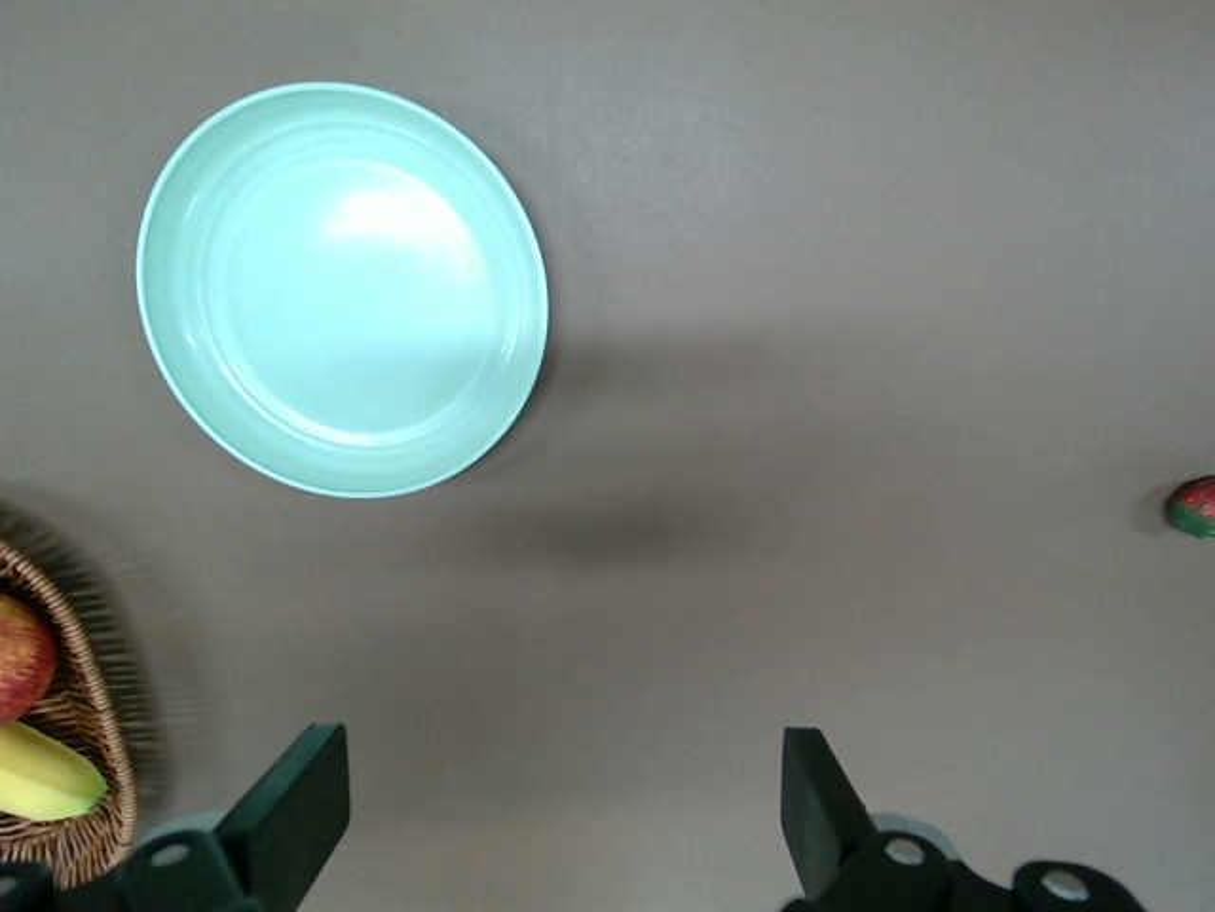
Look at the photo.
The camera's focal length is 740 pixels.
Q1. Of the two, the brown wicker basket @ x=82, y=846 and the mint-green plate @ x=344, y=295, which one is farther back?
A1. The brown wicker basket.

